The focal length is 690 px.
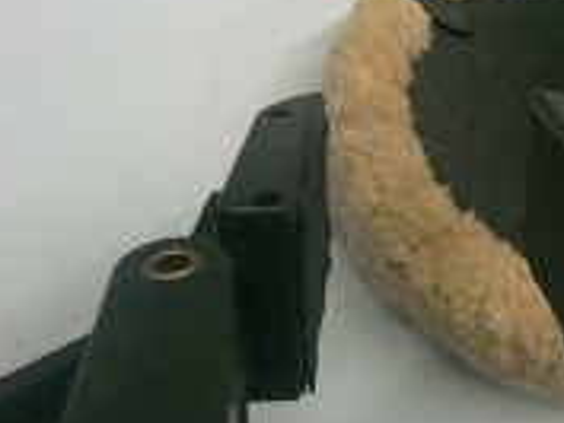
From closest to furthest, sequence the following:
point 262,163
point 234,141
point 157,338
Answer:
1. point 157,338
2. point 262,163
3. point 234,141

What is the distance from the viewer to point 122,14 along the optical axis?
0.20 meters

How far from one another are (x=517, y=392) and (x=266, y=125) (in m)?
0.09

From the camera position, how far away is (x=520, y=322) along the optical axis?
131mm

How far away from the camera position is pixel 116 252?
0.16 meters

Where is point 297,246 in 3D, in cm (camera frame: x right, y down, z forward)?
(0.2, 0.4, 8.2)

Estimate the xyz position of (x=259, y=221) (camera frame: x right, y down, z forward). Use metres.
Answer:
(-0.002, 0.001, 0.079)

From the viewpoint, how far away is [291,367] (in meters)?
0.09

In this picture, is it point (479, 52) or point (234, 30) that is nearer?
point (479, 52)

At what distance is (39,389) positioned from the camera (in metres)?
0.07

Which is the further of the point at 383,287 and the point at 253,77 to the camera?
the point at 253,77

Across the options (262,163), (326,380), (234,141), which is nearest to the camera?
(262,163)

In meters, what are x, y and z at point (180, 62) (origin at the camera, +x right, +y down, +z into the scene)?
(-0.027, -0.041, 0.190)

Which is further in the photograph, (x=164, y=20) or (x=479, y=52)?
(x=164, y=20)

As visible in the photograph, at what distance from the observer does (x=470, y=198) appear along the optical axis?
0.477 feet

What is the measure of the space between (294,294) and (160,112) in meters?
0.11

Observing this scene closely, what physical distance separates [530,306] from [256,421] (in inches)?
2.41

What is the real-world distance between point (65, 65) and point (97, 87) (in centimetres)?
1.1

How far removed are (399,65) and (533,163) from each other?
0.212 feet

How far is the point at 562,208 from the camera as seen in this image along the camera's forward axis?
0.302 feet

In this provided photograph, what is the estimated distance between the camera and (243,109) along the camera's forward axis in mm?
184

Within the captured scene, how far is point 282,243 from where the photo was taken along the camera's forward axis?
80 mm

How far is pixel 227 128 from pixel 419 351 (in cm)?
7.4
